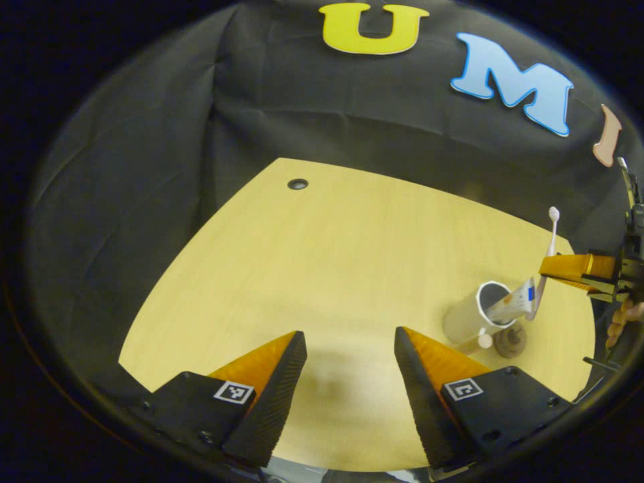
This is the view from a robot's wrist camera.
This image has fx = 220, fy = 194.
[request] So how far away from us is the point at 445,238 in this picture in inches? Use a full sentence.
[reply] The distance from the camera to the point at 445,238 is 18.8 inches.
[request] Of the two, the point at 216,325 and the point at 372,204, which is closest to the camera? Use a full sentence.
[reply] Comparing how far the point at 216,325 and the point at 372,204 are from the camera, the nearer is the point at 216,325.
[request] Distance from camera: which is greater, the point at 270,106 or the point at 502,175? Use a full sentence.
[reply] Between the point at 270,106 and the point at 502,175, the more distant from the lens is the point at 270,106.
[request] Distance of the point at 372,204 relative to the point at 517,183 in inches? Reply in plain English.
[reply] Straight-line distance, the point at 517,183 to the point at 372,204: 23.2 inches.
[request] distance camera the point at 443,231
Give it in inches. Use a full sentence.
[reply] From the lens, the point at 443,231 is about 19.6 inches away.
